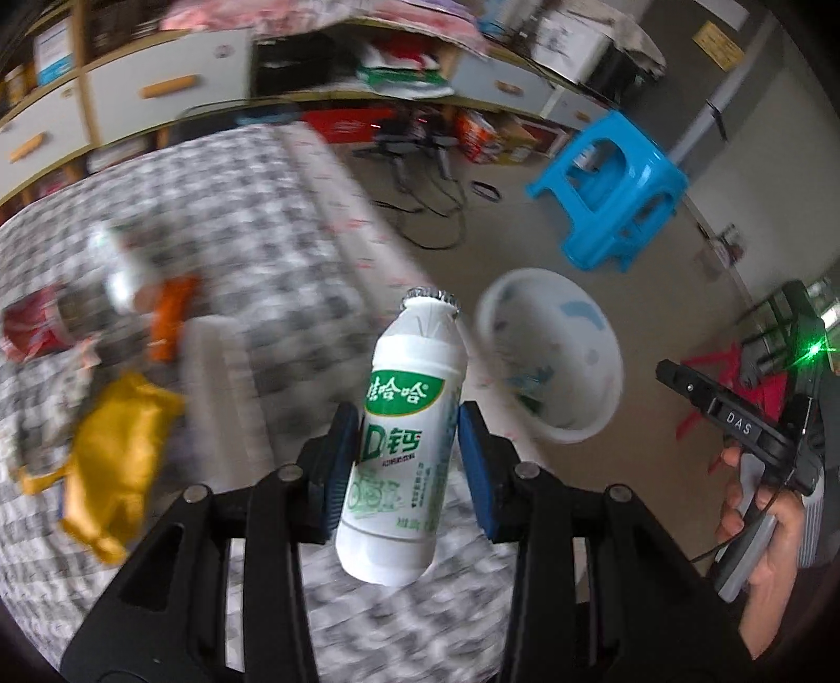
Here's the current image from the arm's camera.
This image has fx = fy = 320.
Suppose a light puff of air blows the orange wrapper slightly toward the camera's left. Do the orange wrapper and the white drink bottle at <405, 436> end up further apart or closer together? Further apart.
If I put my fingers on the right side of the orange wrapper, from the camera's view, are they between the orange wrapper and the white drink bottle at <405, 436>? Yes.
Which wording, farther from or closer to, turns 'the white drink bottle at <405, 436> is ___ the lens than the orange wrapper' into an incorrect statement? Farther from.
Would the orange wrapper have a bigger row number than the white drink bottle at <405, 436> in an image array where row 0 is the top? No.
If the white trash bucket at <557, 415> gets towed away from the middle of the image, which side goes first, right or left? Right.
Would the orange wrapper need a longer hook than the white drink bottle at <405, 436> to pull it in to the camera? Yes.
